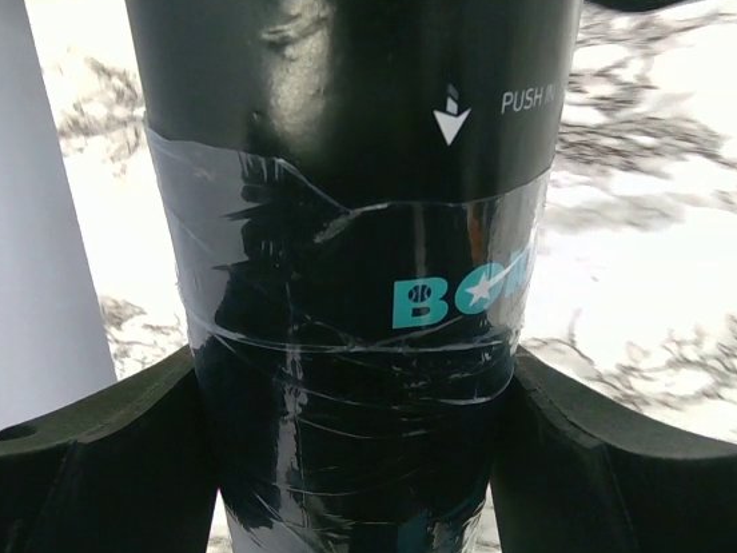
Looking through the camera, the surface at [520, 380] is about 10.0 centimetres away.
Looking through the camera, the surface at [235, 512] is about 10.8 centimetres away.
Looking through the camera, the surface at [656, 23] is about 19.9 centimetres away.
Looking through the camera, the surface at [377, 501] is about 8.9 centimetres away.
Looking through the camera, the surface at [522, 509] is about 9.5 centimetres away.
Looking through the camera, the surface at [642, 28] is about 20.1 centimetres away.
